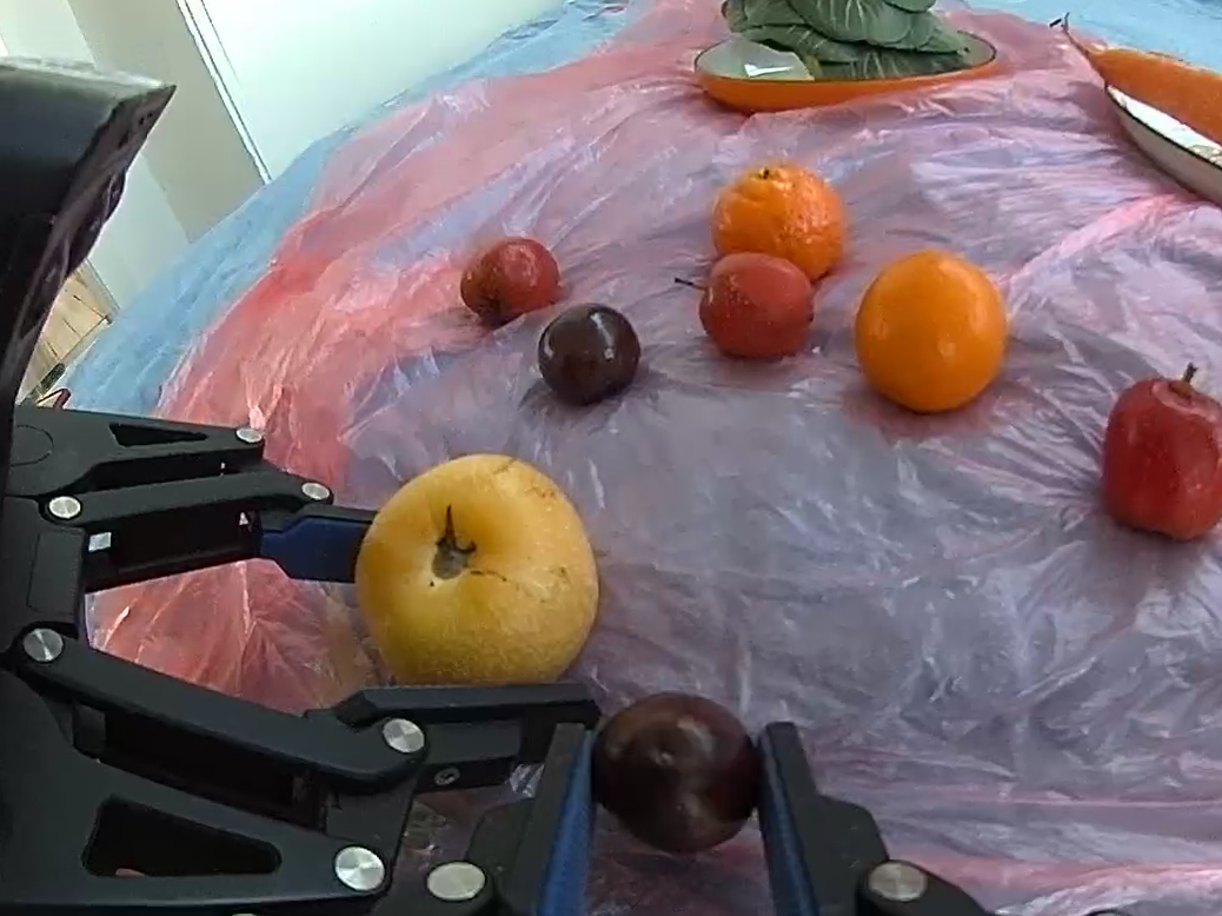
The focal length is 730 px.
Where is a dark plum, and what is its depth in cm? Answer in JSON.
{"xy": [677, 769], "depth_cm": 11.0}
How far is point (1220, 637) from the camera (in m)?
0.12
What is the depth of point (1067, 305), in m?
0.18
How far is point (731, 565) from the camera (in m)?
0.16
